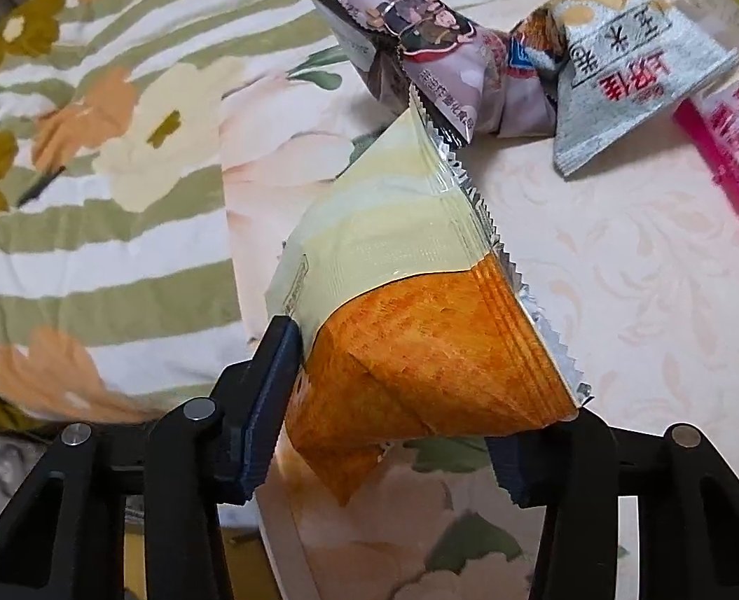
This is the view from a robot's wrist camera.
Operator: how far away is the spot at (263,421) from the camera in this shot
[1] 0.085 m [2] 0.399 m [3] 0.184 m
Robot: 1
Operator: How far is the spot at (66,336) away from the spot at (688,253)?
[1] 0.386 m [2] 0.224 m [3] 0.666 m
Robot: 3
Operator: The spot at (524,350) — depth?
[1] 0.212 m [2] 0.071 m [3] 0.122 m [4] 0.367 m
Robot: 2
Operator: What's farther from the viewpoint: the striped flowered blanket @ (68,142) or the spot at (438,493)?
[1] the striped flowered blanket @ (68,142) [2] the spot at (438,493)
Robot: 1
